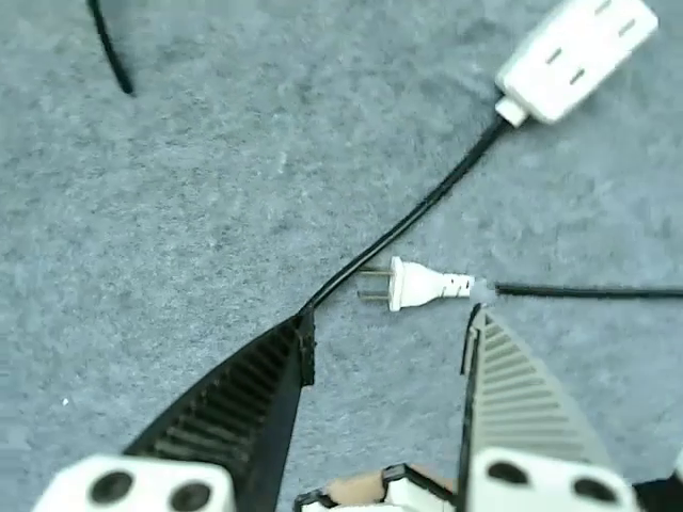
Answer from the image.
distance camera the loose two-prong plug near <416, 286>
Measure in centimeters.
21.8
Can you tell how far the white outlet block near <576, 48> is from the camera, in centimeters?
17.1
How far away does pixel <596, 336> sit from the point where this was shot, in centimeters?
23.6
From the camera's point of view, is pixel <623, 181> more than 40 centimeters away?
no
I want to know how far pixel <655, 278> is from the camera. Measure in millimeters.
224
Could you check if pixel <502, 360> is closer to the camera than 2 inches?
no
